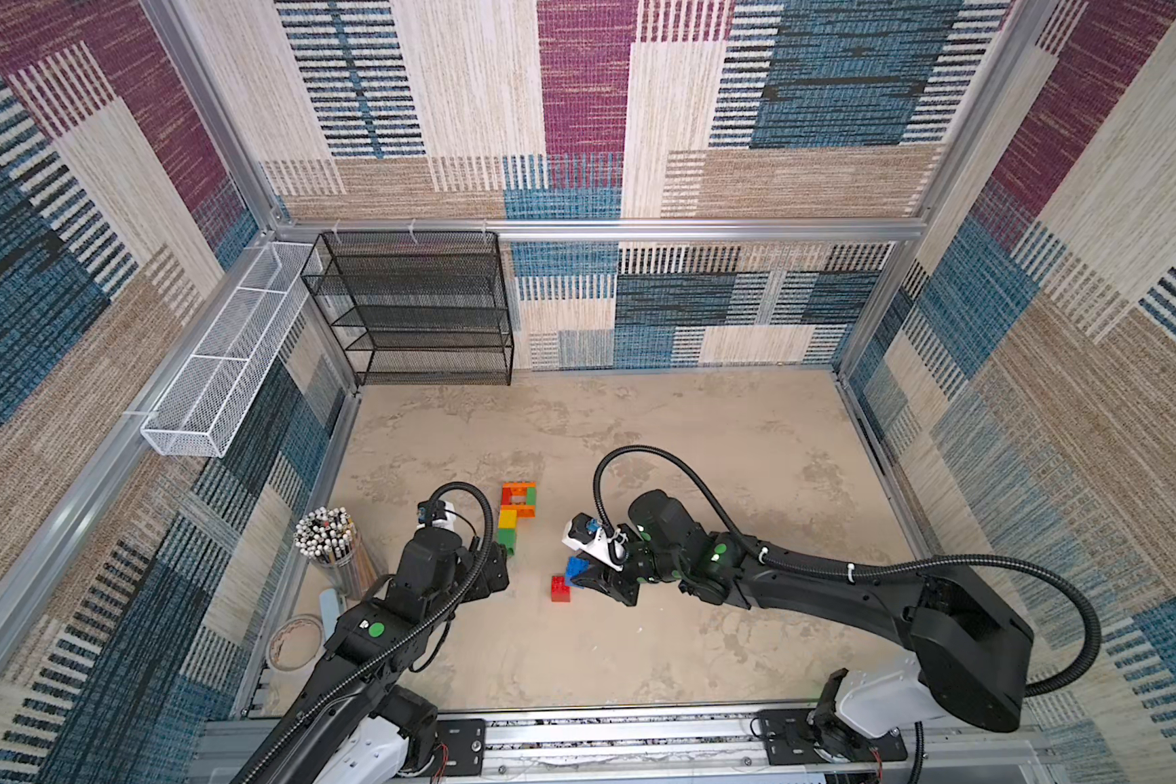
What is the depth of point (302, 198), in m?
0.924
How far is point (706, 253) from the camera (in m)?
1.042
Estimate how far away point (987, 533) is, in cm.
84.7
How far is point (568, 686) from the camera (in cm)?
80.6
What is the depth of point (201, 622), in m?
0.776
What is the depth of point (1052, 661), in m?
0.735
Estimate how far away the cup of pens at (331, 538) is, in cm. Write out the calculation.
Physical span ≈ 10.6 cm
Edge pixels: (307, 513), (355, 562)
Apparent span = √((355 - 307)² + (562 - 513)²) = 69 px
Focal length ≈ 510 px
Distance = focal length × physical span / apparent span = 510 × 10.6 / 69 = 78.3 cm
